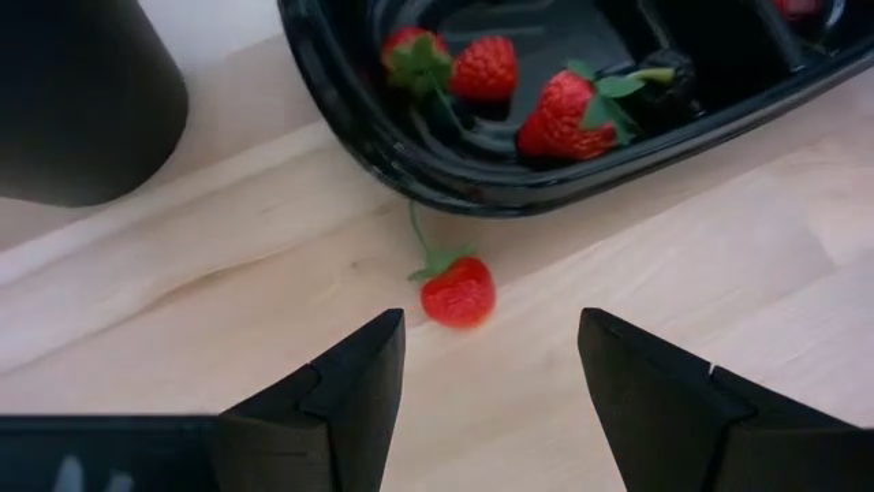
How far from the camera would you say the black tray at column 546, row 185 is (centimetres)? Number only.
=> 12.7
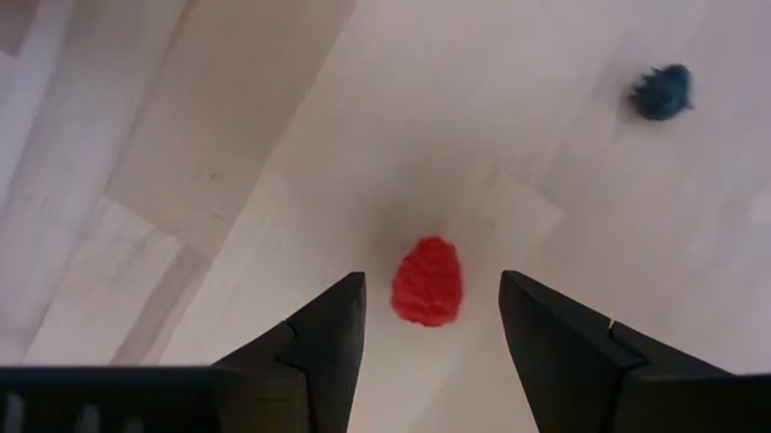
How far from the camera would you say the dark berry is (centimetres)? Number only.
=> 11.6
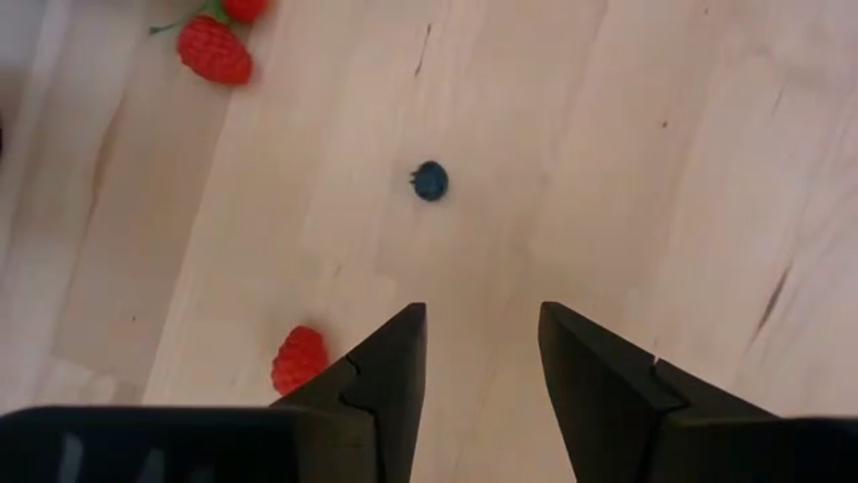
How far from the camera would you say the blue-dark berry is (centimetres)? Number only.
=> 17.4
